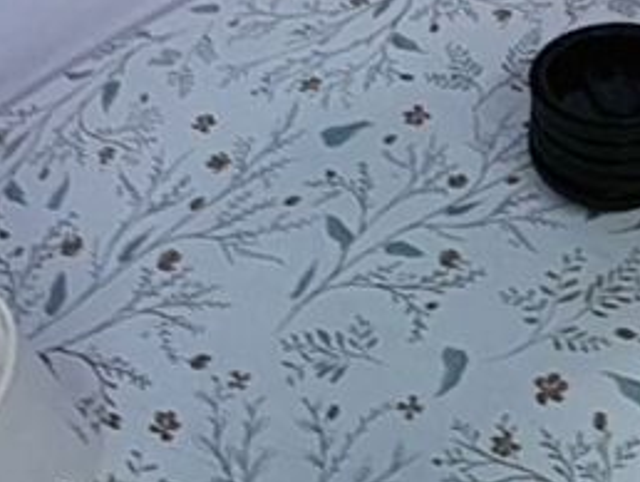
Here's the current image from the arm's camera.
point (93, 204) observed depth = 54.0 centimetres
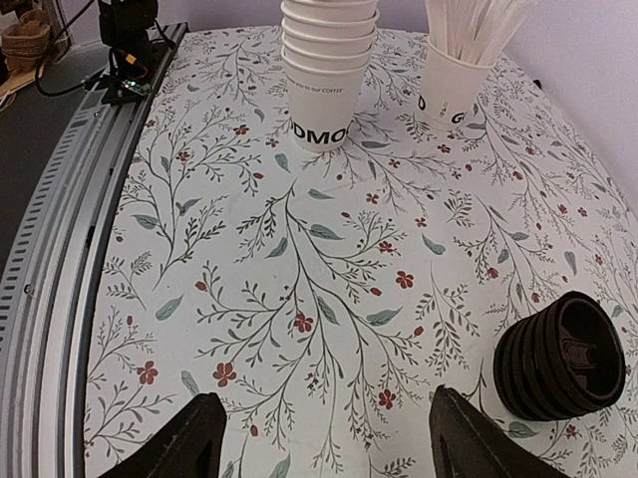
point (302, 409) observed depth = 22.4 centimetres
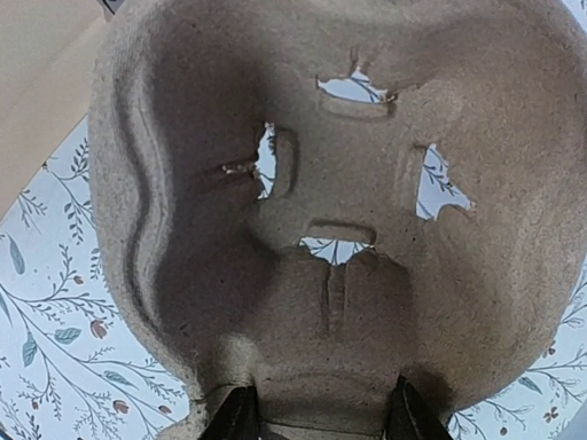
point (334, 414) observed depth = 8.7 centimetres
